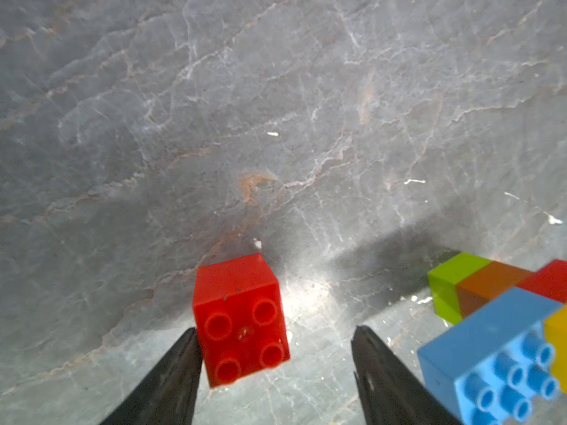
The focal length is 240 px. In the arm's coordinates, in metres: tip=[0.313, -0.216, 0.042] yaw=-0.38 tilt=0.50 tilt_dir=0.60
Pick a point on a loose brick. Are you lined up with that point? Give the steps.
Loose brick: pixel (241, 318)
Where the gripper would land: (276, 347)
Offset right in the image ~ -0.014 m
Offset up in the image ~ 0.014 m
Image right, in the arm's axes = (cos(yaw), sin(yaw)) = (cos(-0.38), sin(-0.38)) = (0.929, -0.371)
Image up, in the arm's axes = (-sin(yaw), cos(yaw)) = (0.371, 0.929)
Move = offset right * image right + offset up * image up = -0.014 * (0.929, -0.371) + 0.014 * (0.371, 0.929) = (-0.008, 0.018) m
Goal = tip + move = (0.313, -0.216) + (-0.008, 0.018) = (0.305, -0.198) m
Length of the move = sqrt((-0.008)**2 + 0.018**2) = 0.01970 m
Lined up (within 0.02 m)? 0.01970 < 0.02, so yes
